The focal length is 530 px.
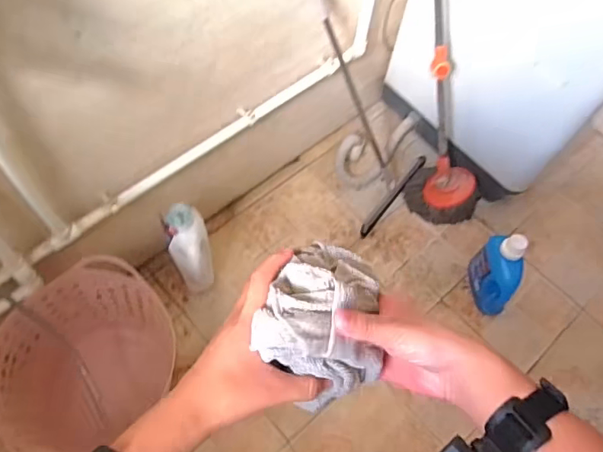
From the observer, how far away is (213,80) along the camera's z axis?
3.835 feet

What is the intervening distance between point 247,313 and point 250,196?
3.952 ft

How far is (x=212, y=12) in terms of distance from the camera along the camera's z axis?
102.5 cm

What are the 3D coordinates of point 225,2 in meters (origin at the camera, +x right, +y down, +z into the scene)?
(-0.147, -0.435, 1.026)

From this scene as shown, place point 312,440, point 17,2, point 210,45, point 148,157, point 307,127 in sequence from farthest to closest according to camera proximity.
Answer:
point 307,127
point 312,440
point 148,157
point 210,45
point 17,2

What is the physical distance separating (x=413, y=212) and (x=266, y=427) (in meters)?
0.782

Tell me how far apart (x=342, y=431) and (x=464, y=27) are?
1091mm

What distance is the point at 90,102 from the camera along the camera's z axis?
0.981 metres

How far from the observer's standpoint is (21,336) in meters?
1.201

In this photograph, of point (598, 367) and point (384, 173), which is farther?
point (384, 173)

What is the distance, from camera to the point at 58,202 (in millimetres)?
1072

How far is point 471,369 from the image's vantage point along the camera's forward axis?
1.307 feet

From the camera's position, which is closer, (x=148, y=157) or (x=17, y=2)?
(x=17, y=2)

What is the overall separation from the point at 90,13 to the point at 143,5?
9.7 centimetres

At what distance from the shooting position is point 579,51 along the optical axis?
1.145m

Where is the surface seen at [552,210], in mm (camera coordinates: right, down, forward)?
(791, -49, 1662)

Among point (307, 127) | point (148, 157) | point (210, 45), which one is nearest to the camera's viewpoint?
point (210, 45)

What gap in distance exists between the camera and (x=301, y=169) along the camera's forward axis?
166.7cm

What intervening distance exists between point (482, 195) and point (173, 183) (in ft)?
3.240

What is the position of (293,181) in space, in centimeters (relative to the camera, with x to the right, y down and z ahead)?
(-2.5, -13.9, 164.6)

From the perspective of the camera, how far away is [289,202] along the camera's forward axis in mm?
1645

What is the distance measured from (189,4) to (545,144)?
96.4cm

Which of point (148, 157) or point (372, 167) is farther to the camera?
point (372, 167)
